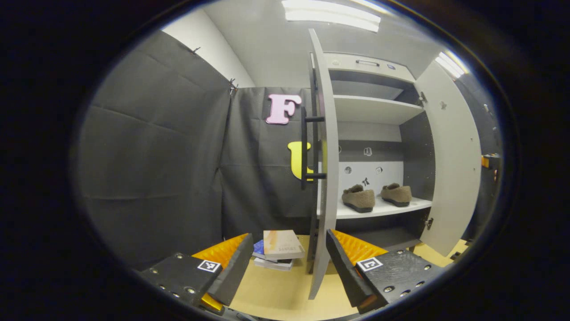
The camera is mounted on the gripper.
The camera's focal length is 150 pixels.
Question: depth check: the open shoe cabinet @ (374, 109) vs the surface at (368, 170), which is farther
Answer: the surface at (368, 170)

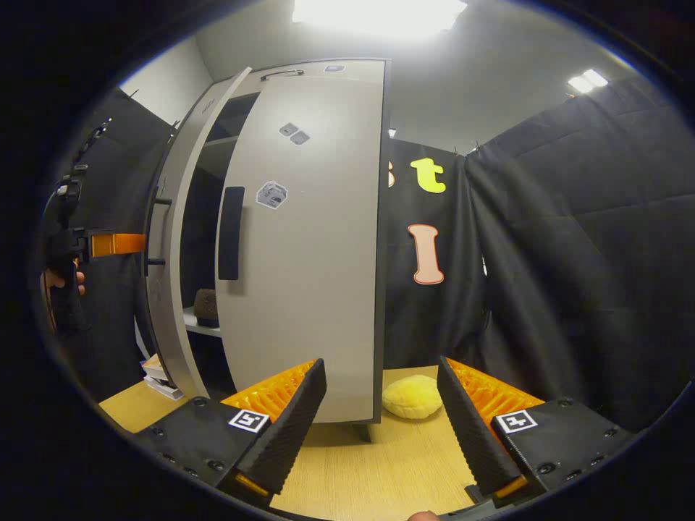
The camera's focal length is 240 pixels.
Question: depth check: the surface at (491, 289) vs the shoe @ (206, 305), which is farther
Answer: the surface at (491, 289)

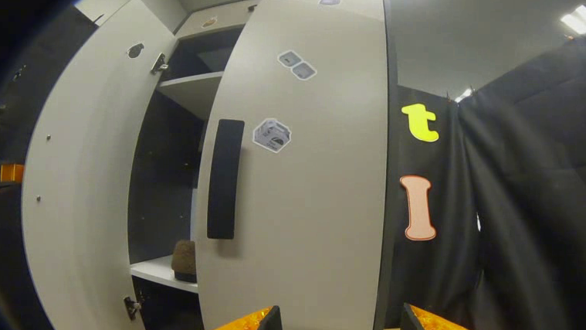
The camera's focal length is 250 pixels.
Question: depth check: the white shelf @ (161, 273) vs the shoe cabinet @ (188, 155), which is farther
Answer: the shoe cabinet

